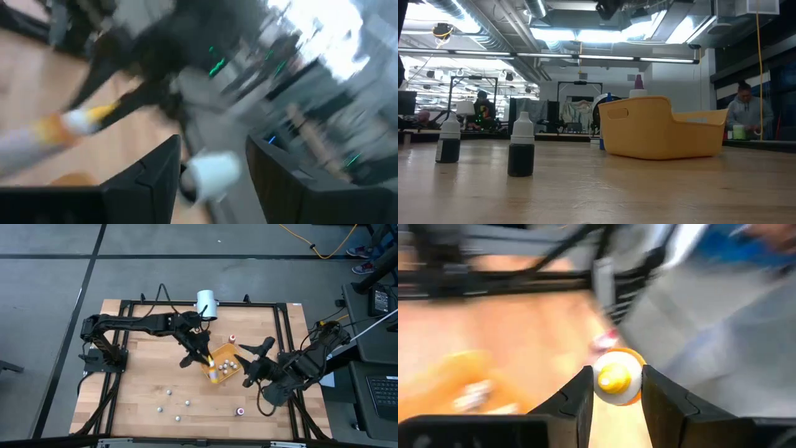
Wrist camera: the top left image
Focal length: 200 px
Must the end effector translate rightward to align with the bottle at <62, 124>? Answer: no
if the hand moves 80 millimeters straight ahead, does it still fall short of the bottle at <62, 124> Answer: no
